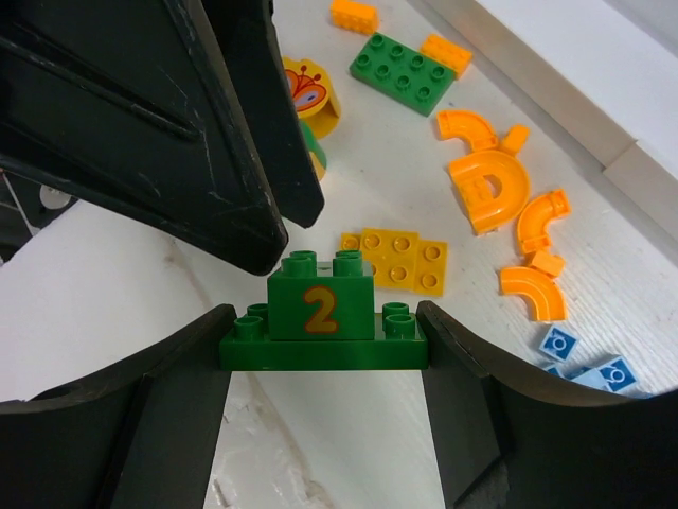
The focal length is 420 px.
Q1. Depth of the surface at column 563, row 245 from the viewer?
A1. Estimated at 0.244 meters.

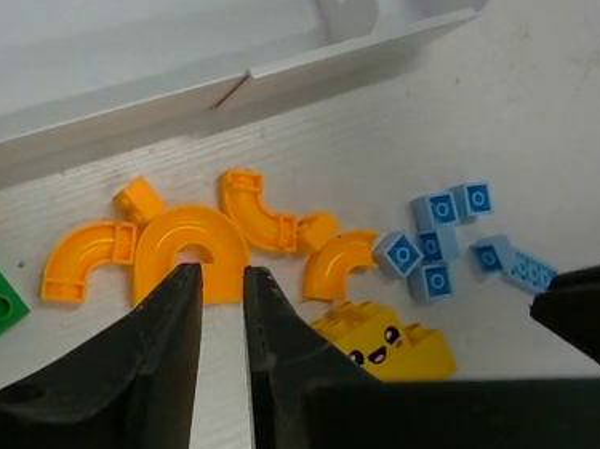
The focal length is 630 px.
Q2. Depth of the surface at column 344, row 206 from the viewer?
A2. Estimated at 0.287 meters.

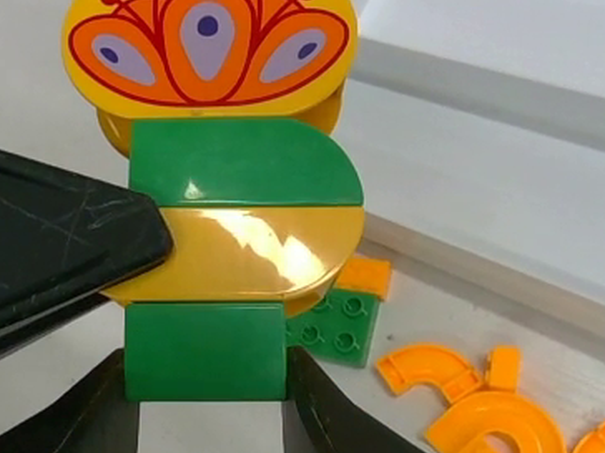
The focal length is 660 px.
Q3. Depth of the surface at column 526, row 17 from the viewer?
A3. Estimated at 0.330 meters.

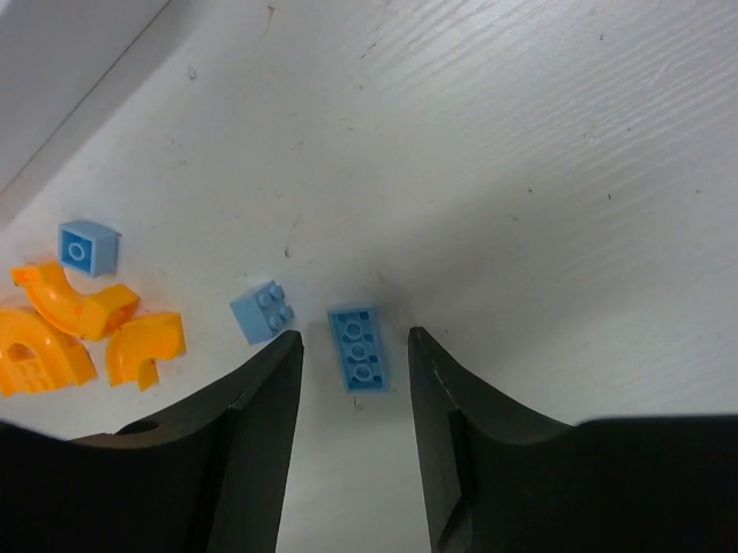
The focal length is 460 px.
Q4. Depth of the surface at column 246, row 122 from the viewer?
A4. Estimated at 0.143 meters.

